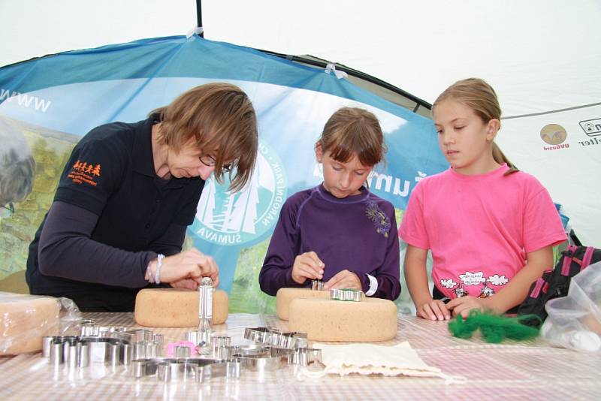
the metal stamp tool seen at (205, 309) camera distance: 157.9cm
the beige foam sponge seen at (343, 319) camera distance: 159.6cm
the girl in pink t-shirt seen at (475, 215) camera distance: 220.3cm
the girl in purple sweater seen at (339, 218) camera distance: 223.8cm
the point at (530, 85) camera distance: 288.5cm
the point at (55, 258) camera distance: 171.1cm
